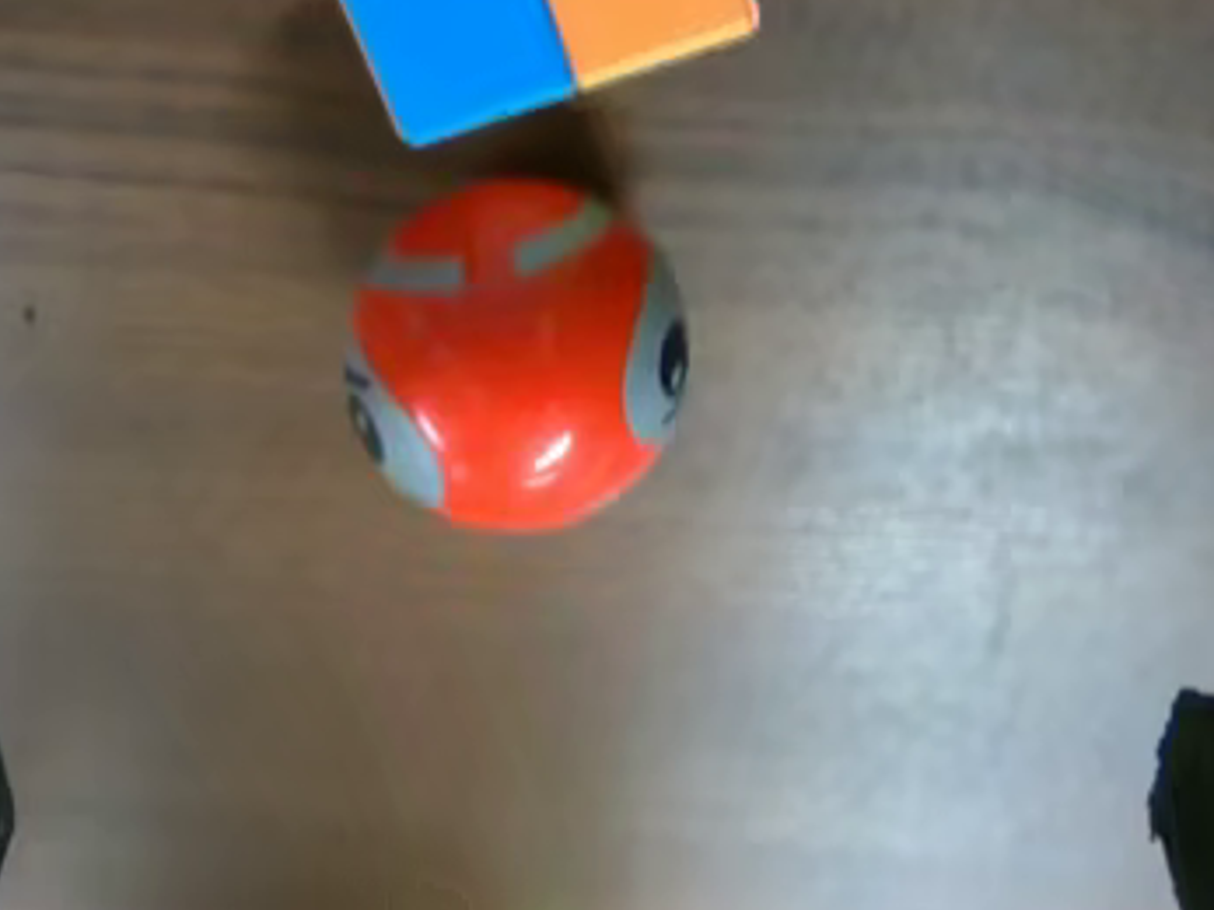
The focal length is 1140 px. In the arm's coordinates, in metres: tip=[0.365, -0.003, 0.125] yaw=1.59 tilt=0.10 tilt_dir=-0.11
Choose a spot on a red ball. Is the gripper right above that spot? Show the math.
Red ball: pixel (519, 320)
Going straight down, the gripper lands at: (564, 288)
Offset right in the picture: about -0.007 m
Offset up in the picture: about -0.004 m
Picture right, in the arm's axes = (cos(yaw), sin(yaw)) = (cos(1.59), sin(1.59)) = (-0.019, 1.000)
Picture up, in the arm's axes = (-sin(yaw), cos(yaw)) = (-1.000, -0.019)
Move = offset right * picture right + offset up * picture up = -0.007 * (-0.019, 1.000) + (-0.004) * (-1.000, -0.019) = (0.004, -0.007) m
New position = tip + move = (0.365, -0.003) + (0.004, -0.007) = (0.369, -0.010) m
Distance to move = sqrt(0.004^2 + (-0.007)^2) = 0.008 m
Lined up (within 0.02 m)? 0.008 < 0.02, so yes
